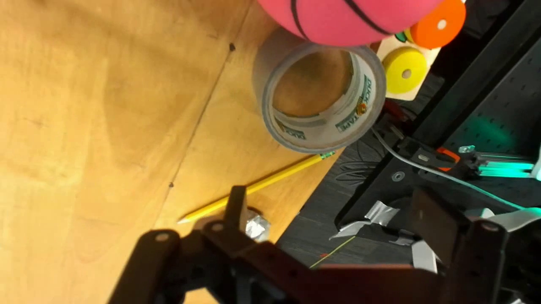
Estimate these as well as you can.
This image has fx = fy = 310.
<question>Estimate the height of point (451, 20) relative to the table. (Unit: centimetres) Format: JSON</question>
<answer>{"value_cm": 3}</answer>
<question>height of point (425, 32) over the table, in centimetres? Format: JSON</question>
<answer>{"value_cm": 3}</answer>
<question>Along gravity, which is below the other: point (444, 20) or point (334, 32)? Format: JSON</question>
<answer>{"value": "point (444, 20)"}</answer>
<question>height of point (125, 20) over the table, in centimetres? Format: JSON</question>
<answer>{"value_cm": 0}</answer>
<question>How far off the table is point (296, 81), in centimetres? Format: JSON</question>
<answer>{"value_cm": 0}</answer>
